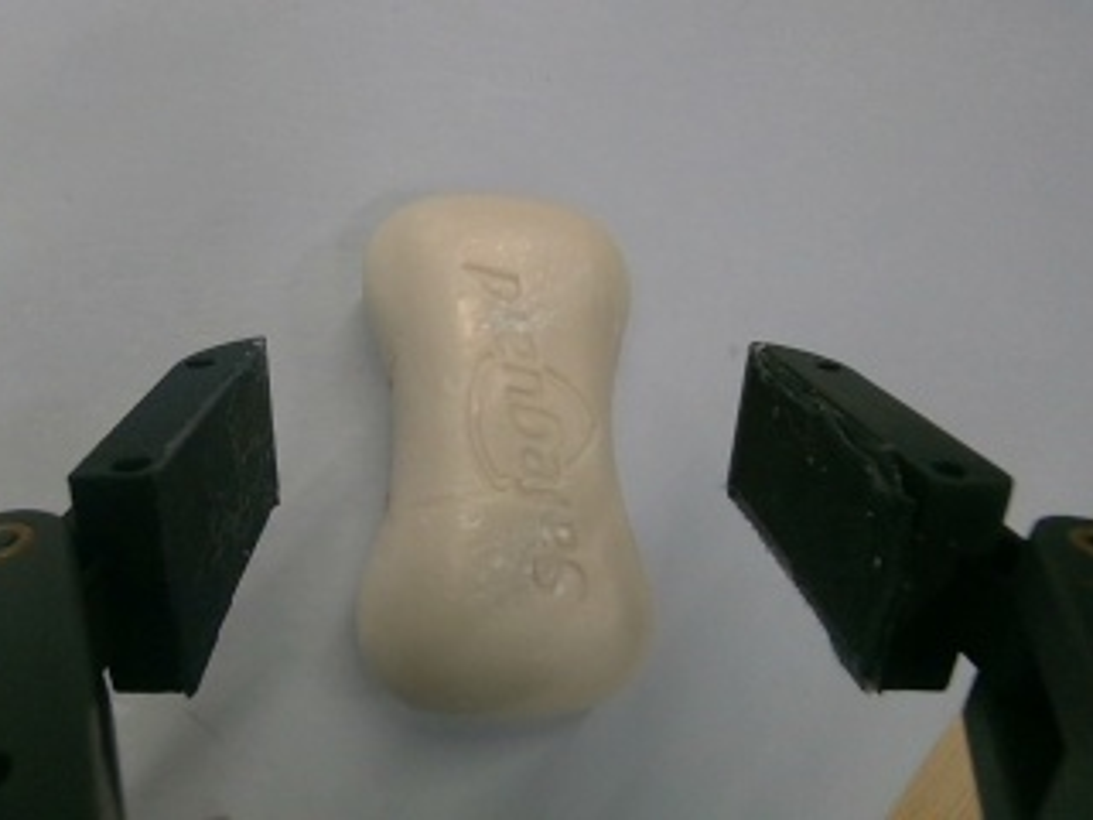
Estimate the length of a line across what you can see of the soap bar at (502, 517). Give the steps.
Physical size ≈ 8.9 cm
Opposite edges: (502, 196), (502, 715)
Size in the image = 715 - 196 = 519 px
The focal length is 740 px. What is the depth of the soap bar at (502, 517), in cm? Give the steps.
Distance = focal length * physical size / size in the image = 740 * 8.9 / 519 = 12.7 cm
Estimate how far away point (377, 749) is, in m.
0.14
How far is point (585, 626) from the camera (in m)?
0.12
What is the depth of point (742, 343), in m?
0.17
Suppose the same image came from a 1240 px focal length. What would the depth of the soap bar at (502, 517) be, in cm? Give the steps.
Distance = focal length * physical size / size in the image = 1240 * 8.9 / 519 = 21.3 cm
